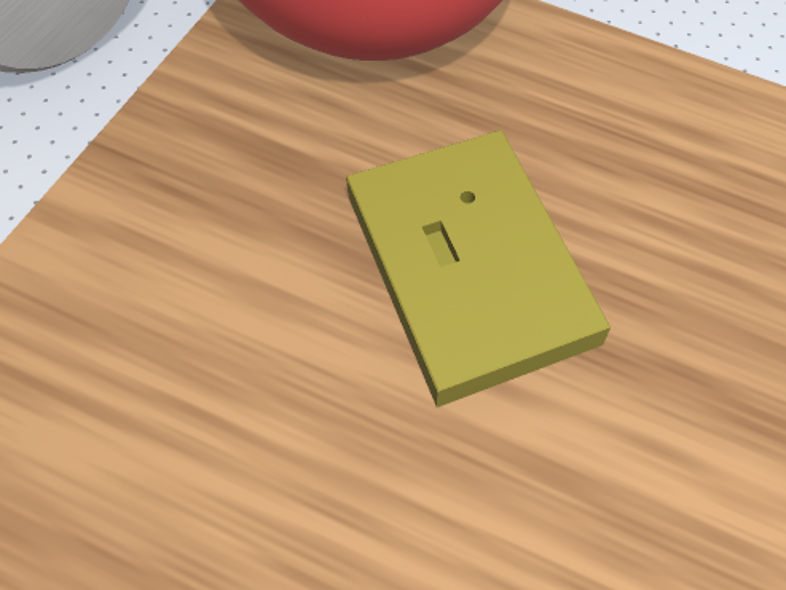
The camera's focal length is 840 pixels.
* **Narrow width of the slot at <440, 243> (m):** 0.007
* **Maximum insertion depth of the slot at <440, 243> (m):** 0.006
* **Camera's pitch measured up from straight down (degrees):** 29
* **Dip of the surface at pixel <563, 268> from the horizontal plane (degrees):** 0
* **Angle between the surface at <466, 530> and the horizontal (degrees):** 0
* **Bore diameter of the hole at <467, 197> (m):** 0.005
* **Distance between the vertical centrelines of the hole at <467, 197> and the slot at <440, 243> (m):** 0.019
